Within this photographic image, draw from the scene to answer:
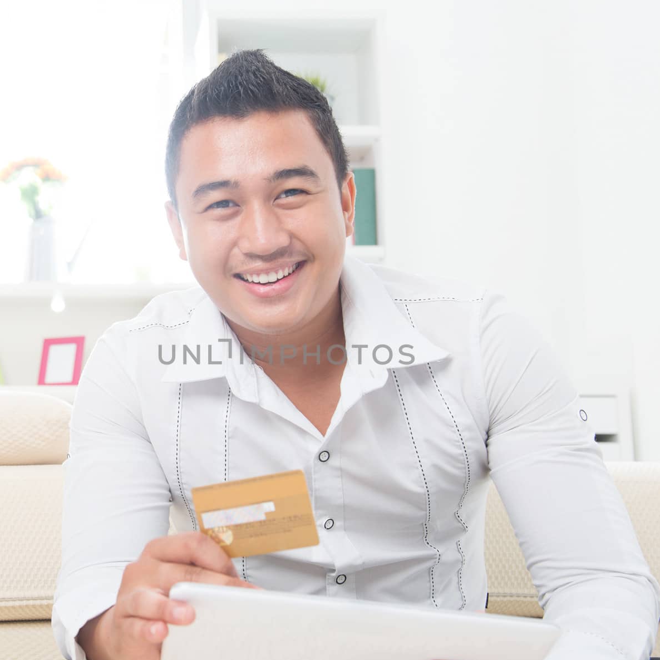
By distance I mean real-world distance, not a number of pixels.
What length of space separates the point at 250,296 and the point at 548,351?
340 mm

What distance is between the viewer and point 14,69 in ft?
11.1

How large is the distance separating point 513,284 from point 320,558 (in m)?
2.58

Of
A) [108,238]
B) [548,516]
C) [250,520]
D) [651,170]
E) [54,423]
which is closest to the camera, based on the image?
[250,520]

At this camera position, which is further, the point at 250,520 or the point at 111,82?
the point at 111,82

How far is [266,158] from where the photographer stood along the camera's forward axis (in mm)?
1027

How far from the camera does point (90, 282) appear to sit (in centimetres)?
316

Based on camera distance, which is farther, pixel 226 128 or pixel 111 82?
pixel 111 82

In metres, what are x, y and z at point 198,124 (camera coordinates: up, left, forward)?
(0.24, 0.15, 1.06)

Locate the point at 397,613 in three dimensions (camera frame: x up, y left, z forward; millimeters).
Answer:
(-193, -46, 626)

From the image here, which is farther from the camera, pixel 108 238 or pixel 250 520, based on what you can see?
pixel 108 238

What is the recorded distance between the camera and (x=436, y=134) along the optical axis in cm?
346

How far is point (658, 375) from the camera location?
2.72m

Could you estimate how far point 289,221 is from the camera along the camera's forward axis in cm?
103

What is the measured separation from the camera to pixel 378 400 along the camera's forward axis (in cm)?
104

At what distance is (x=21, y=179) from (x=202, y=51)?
805 millimetres

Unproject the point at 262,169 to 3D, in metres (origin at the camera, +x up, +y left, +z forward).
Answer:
(0.18, 0.07, 1.02)

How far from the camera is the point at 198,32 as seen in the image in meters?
3.38

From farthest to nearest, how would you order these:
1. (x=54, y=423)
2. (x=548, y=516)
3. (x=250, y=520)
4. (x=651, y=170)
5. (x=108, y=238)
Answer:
(x=108, y=238), (x=651, y=170), (x=54, y=423), (x=548, y=516), (x=250, y=520)

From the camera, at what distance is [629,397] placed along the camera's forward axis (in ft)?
9.50

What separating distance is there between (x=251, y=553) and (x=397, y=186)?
2.83 metres

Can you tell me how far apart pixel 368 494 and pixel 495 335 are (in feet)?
0.75

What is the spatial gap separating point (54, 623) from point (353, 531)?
0.33m
